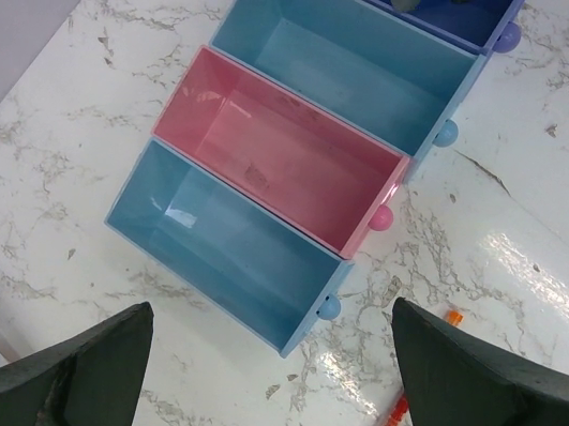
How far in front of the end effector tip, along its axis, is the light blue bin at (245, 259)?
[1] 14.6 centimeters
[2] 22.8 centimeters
1
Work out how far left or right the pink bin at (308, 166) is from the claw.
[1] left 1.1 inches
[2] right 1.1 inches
2
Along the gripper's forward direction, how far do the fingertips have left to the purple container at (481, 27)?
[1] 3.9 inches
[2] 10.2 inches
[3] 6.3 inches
2
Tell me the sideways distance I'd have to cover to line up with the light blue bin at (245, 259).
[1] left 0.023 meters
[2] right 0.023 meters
1
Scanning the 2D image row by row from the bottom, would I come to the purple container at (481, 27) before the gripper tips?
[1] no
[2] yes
1
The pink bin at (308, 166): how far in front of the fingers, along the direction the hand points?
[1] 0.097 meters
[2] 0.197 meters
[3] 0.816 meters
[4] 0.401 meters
2
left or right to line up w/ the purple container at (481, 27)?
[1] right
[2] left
1
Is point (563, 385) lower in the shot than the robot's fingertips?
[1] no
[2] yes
2
